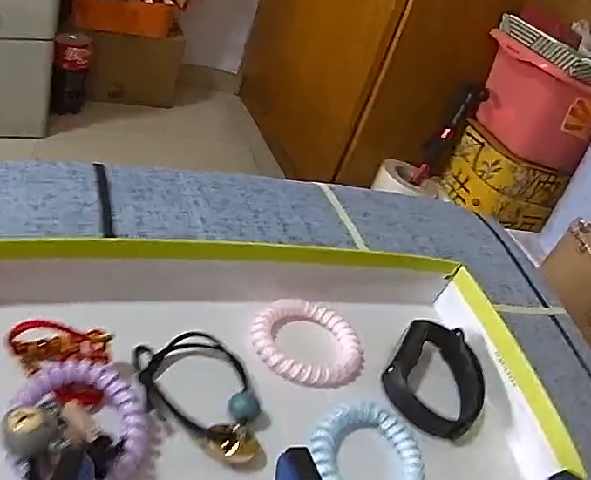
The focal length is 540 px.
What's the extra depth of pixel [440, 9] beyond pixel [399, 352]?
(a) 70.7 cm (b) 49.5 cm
a
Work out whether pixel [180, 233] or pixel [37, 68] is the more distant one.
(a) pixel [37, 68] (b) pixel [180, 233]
a
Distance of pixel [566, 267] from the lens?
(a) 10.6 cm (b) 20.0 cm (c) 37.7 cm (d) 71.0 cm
d
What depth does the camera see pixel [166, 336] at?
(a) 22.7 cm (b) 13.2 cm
a
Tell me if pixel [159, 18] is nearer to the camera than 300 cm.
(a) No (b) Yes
b
